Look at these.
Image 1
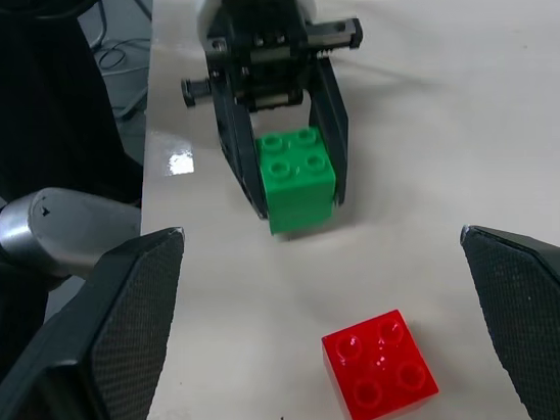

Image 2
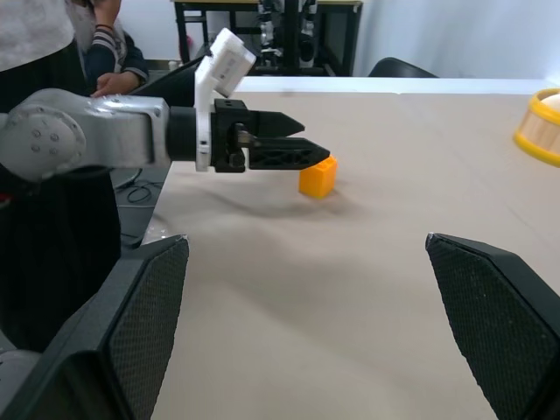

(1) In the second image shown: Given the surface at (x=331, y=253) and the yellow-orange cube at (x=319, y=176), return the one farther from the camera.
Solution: the yellow-orange cube at (x=319, y=176)
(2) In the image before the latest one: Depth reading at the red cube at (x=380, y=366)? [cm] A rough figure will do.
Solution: 13 cm
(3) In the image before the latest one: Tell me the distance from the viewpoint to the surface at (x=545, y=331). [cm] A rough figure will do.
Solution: 7 cm
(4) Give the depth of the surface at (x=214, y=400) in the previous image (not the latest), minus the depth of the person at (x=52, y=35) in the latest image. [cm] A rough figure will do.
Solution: -33 cm
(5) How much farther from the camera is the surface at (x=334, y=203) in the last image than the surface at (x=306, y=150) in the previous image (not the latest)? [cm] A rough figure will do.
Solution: 19 cm
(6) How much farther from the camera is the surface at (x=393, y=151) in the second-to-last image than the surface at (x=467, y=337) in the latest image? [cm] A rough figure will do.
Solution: 15 cm
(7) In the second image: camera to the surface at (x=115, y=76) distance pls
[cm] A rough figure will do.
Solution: 116 cm
